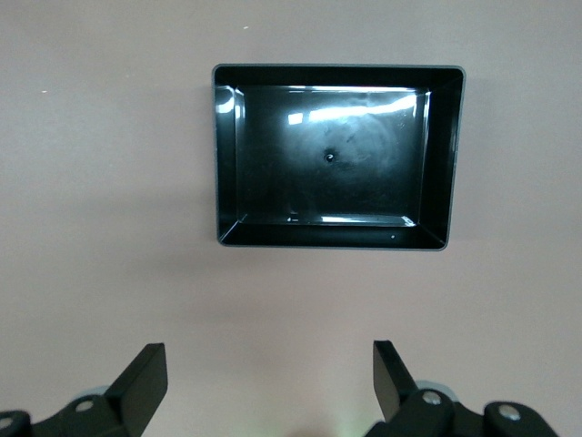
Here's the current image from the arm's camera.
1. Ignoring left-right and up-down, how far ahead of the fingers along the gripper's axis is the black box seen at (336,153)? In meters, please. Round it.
0.41 m.
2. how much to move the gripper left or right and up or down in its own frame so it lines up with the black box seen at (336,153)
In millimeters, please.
Right 84 mm, up 118 mm.
